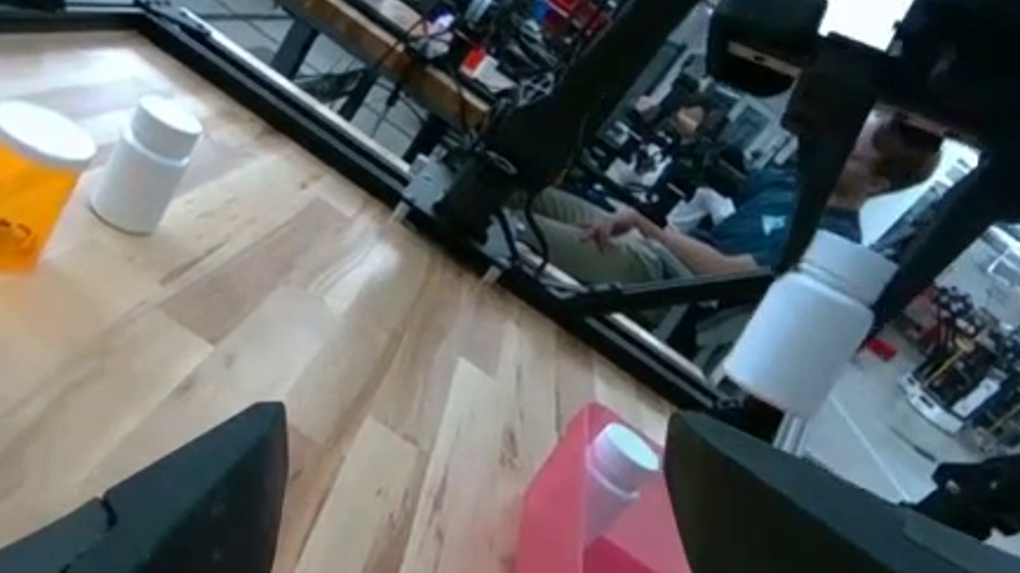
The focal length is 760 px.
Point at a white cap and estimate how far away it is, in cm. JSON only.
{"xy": [41, 132], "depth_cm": 33.1}
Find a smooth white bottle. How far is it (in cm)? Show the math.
Pixel: (797, 346)
Edges: (765, 399), (858, 244)
Span in the image = sqrt((858 - 765)^2 + (399 - 244)^2) = 181 px
Physical span ≈ 7.1 cm
Depth = focal length * physical span / span in the image = 760 * 7.1 / 181 = 29.8 cm
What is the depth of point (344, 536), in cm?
34.0
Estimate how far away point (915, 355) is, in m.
4.27
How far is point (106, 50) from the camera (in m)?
0.64
